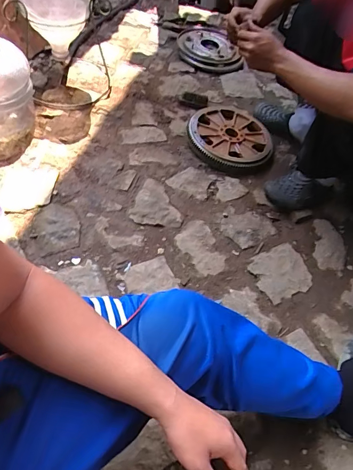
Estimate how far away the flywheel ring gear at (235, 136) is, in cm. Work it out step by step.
Edge pixels: (188, 141), (272, 141)
True span ≈ 31.1 cm
Span in pixels = 272 - 188 = 84 px
Focal length ≈ 360 px
Depth = focal length · true span / span in pixels = 360 · 31.1 / 84 = 133.3 cm
